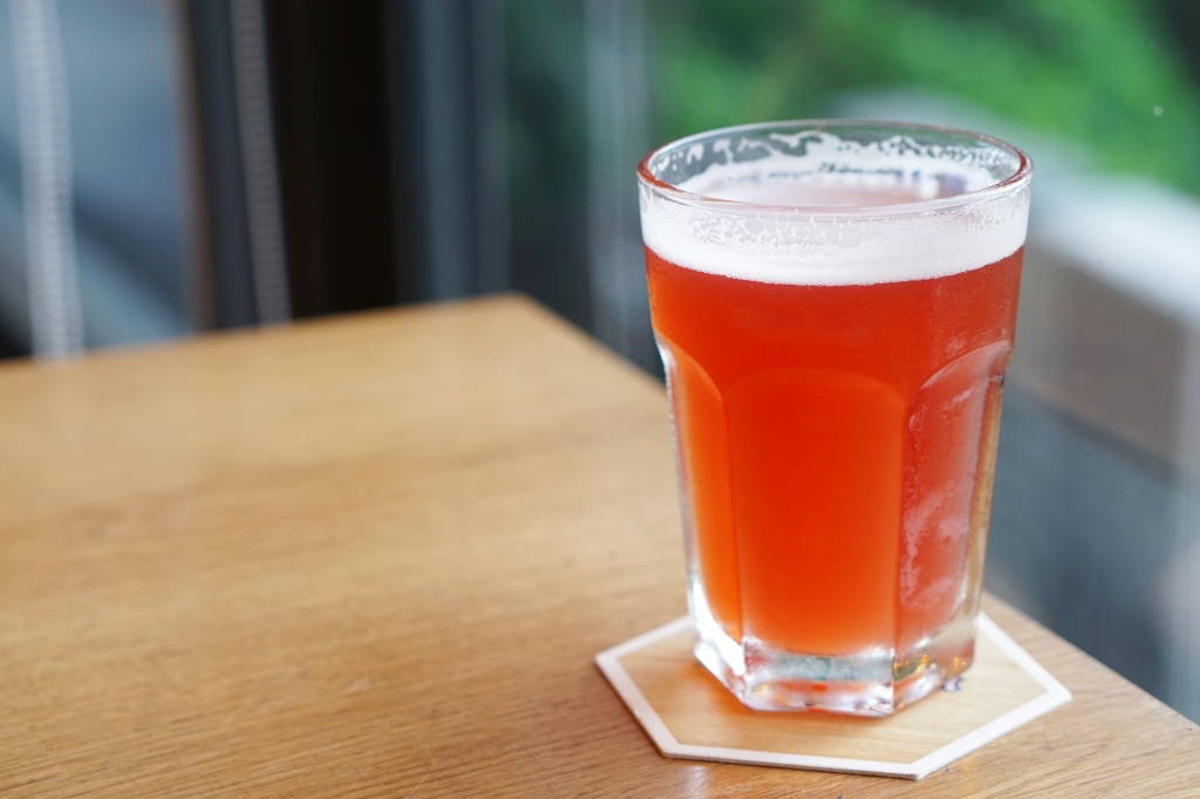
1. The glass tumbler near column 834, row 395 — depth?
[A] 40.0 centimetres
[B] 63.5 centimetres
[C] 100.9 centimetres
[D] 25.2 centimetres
A
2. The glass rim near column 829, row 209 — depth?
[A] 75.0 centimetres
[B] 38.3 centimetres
B
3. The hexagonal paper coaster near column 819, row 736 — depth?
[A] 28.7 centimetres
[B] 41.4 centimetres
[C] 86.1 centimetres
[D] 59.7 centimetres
B
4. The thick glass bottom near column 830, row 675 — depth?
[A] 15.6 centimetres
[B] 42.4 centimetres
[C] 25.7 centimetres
B
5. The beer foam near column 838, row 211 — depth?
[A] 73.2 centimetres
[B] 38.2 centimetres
B
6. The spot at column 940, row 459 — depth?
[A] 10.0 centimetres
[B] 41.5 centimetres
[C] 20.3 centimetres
B
